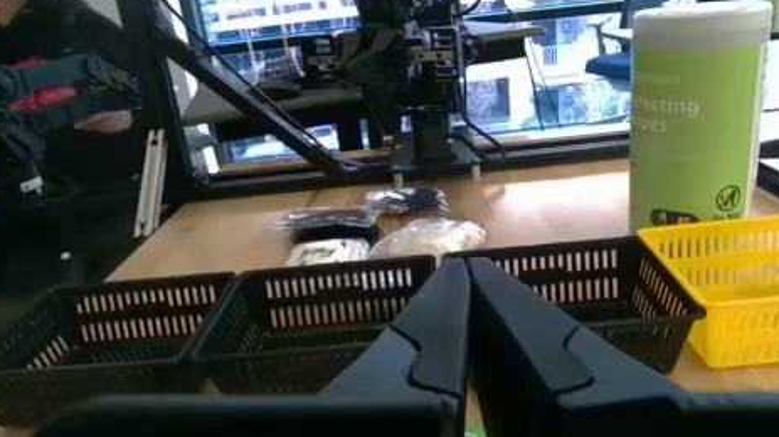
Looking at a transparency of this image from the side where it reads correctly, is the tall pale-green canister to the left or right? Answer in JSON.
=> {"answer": "right"}
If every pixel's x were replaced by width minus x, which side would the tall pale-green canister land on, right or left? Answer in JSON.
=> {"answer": "left"}
